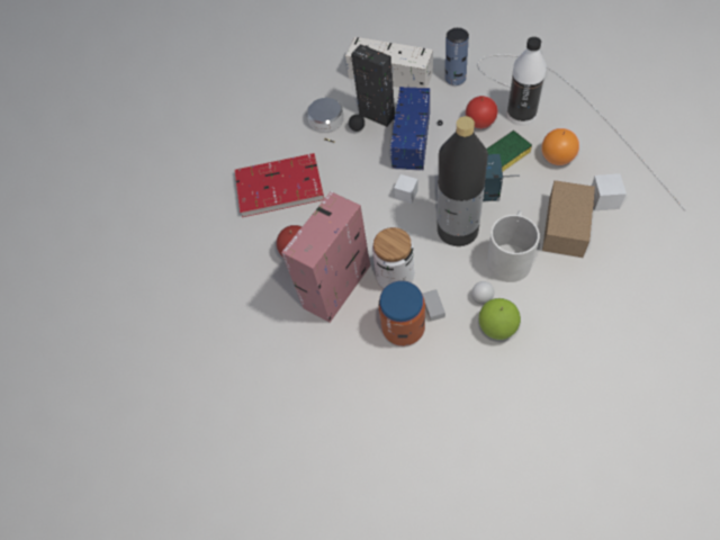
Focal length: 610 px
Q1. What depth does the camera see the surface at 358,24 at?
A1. It's 1.64 meters away.

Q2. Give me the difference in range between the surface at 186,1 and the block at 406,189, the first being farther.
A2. Looks like 0.46 meters.

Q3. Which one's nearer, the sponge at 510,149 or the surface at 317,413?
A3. The surface at 317,413 is nearer the lens.

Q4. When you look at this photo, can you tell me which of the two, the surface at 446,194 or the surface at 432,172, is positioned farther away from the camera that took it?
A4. The surface at 432,172.

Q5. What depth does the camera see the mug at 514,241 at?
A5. Depth: 1.22 meters.

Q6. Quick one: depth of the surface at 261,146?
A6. It's 1.45 meters away.

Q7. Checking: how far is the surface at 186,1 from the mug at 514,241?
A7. ~1.19 meters

